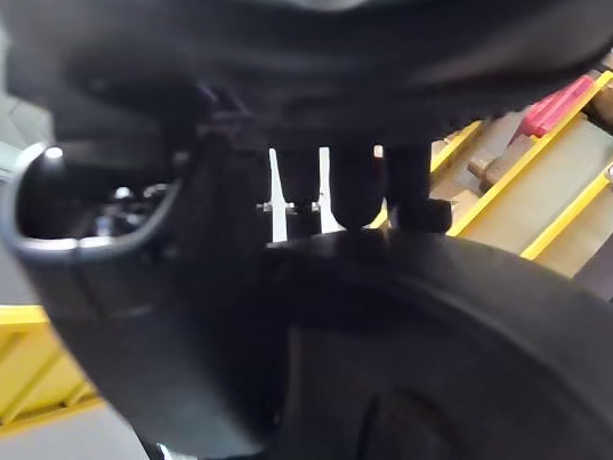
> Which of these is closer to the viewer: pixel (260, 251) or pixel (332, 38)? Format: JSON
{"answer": "pixel (332, 38)"}
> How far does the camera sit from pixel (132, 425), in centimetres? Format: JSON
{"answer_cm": 7.3}
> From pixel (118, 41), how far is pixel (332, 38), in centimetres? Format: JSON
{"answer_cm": 3.0}
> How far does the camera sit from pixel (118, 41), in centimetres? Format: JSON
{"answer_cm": 4.6}
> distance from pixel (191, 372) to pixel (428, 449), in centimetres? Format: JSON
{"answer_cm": 4.9}
